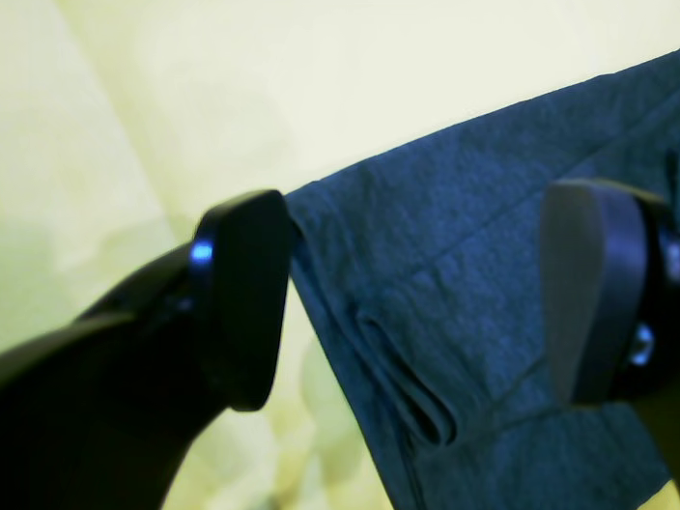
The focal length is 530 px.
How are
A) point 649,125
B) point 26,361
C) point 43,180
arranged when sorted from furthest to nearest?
point 649,125, point 43,180, point 26,361

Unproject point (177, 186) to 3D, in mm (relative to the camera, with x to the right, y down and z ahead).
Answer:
(-56, -24, 197)

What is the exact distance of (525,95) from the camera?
25.1cm

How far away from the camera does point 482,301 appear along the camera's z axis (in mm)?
212

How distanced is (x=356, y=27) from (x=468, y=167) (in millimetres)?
78

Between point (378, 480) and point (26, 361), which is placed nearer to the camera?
point (26, 361)

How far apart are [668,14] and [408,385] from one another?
0.938 feet

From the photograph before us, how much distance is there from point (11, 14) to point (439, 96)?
15.9cm

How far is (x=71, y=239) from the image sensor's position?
0.608ft

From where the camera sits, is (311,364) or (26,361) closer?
(26,361)

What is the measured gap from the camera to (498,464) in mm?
204

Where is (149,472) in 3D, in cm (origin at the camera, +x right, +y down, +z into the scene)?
(-2.7, 3.2, 8.2)

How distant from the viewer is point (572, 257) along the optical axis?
3.37 inches

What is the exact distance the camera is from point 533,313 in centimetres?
21.5

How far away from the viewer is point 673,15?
0.979 ft

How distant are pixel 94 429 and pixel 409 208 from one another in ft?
0.532

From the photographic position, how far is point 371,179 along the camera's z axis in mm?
212

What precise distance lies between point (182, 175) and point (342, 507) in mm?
131

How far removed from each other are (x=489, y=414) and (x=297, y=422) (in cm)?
7.6

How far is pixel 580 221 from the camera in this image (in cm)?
8.4

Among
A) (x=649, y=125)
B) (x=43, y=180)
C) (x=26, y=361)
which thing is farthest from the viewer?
(x=649, y=125)

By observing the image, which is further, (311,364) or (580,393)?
(311,364)

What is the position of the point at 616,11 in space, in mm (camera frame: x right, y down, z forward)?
(161, -143, 283)
